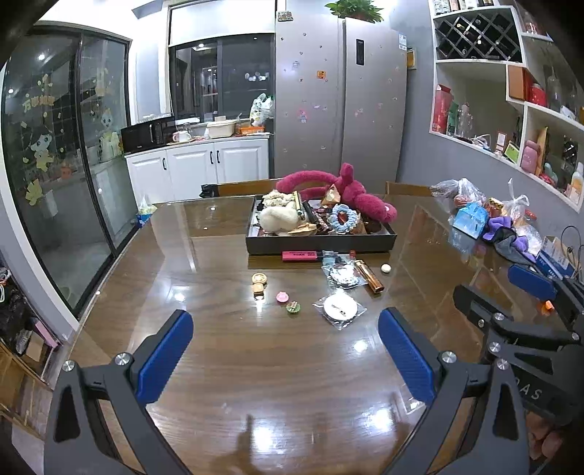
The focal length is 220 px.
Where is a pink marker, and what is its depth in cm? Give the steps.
Pixel: (299, 255)
Edge pixels: (281, 256), (322, 256)
Size in the image = 322 - 281 = 41 px
Physical size: about 7.8 cm
Depth = focal length * physical size / size in the image = 220 * 7.8 / 41 = 41.9 cm
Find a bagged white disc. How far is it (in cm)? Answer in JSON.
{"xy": [340, 308], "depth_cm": 32.8}
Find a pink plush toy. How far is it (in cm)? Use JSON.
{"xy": [350, 192], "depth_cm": 47.6}
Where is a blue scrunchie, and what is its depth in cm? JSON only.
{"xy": [341, 218], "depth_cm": 46.3}
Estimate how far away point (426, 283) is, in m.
0.375
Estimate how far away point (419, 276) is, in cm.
39.2
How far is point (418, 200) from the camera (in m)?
0.719
